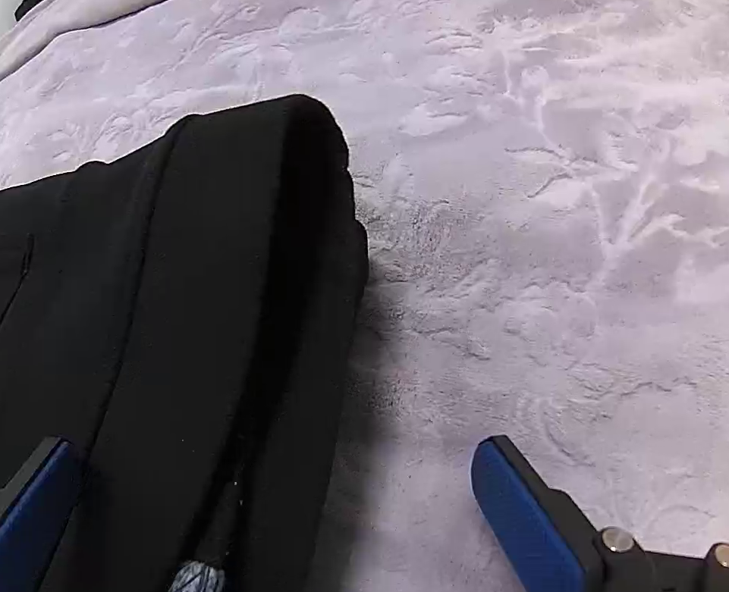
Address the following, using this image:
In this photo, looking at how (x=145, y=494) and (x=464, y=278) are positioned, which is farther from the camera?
(x=464, y=278)

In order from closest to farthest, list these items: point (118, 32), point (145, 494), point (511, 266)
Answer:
point (145, 494) → point (511, 266) → point (118, 32)

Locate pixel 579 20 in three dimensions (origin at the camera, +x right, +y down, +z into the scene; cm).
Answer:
(13.6, -16.0, 22.2)

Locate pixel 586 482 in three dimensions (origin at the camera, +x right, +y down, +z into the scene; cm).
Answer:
(6.6, 5.1, 11.6)

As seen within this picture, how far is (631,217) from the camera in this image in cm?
14.5

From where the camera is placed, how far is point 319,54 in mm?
265

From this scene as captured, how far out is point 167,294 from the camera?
0.11m

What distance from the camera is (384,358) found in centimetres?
15.1

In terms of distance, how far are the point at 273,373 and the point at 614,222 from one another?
0.12m

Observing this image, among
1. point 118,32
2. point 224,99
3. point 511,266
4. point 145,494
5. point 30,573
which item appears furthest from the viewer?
point 118,32

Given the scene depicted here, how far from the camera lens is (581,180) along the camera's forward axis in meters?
0.16

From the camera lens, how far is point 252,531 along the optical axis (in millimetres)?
96

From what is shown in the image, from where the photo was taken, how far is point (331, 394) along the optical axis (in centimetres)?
11.2

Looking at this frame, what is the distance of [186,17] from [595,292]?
38.0 centimetres

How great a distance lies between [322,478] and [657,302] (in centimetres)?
11.5

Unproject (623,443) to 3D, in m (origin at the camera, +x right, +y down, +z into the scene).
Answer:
(0.077, 0.041, 0.116)

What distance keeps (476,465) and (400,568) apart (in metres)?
0.04

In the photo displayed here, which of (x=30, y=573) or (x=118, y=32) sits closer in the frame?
(x=30, y=573)

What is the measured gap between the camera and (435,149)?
0.18 m

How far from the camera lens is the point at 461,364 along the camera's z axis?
14.3cm

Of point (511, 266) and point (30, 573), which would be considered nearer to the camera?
point (30, 573)

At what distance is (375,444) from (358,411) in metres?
0.01

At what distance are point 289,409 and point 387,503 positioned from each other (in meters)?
0.05
